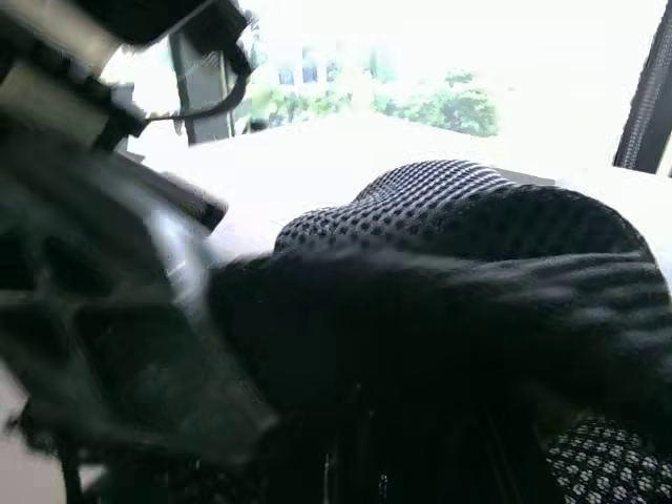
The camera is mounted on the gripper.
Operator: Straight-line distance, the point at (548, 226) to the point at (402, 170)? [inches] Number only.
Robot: 2
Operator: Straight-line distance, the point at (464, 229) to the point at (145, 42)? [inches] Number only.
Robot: 4
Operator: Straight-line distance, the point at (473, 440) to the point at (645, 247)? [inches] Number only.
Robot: 2
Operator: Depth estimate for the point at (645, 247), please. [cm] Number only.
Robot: 8
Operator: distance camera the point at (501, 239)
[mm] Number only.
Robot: 72
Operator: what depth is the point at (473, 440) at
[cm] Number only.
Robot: 6
